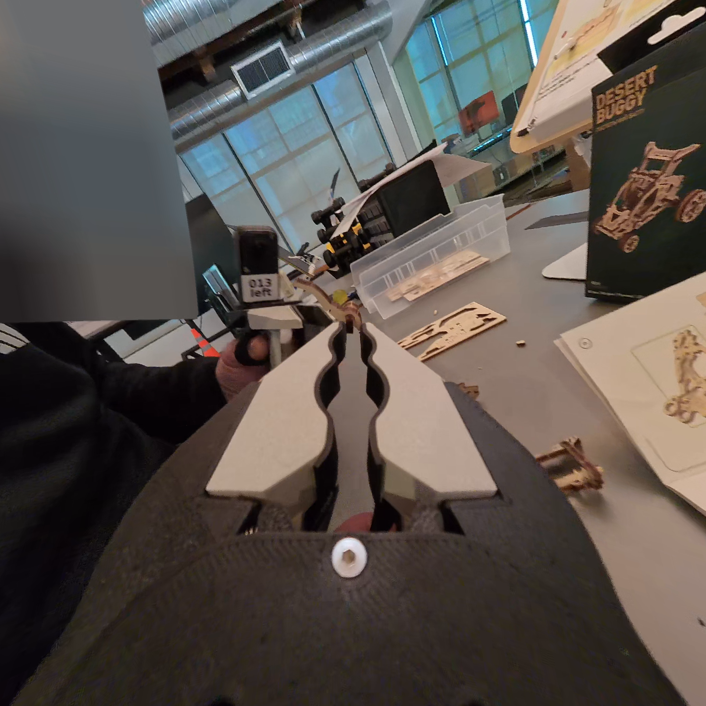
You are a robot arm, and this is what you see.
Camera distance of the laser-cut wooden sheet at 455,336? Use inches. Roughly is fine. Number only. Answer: 15
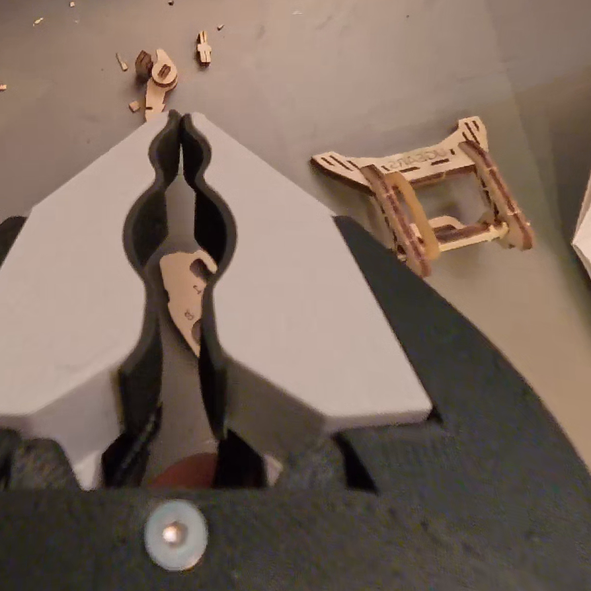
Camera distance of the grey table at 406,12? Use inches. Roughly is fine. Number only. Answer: 7
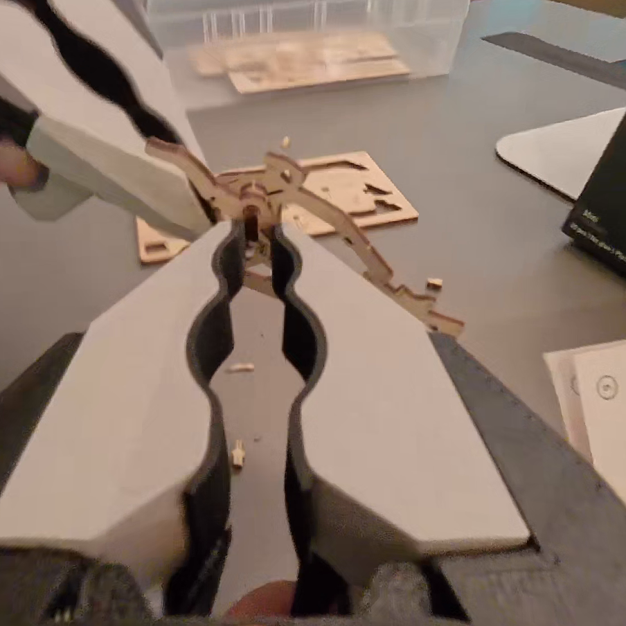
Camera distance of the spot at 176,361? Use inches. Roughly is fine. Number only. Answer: 3
